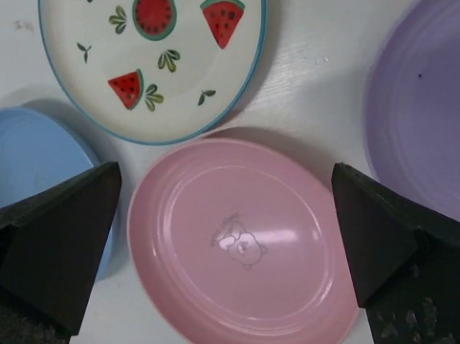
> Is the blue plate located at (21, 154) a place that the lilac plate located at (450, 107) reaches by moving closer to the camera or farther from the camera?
Farther
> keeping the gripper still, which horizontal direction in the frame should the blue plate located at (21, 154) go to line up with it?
Right
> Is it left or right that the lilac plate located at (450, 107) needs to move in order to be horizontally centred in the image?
Left
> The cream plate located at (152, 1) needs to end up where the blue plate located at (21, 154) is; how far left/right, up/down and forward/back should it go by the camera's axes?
16.1 cm to the left / 13.0 cm down / 9.4 cm forward
